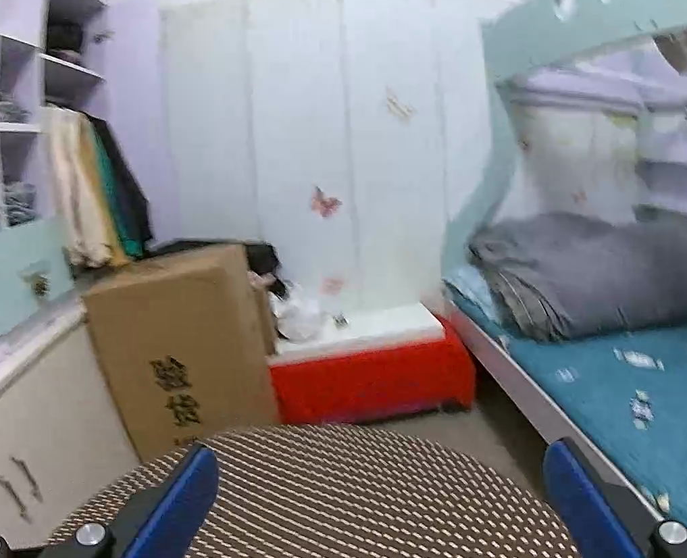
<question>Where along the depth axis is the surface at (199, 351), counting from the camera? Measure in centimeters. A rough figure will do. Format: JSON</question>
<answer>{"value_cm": 109}</answer>
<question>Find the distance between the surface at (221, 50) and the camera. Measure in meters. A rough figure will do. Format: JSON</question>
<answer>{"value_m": 1.53}</answer>
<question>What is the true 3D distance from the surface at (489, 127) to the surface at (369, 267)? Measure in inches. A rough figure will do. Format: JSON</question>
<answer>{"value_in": 33}</answer>
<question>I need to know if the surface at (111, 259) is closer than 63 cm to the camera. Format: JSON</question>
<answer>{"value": false}</answer>
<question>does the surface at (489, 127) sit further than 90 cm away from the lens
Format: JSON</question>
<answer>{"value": true}</answer>
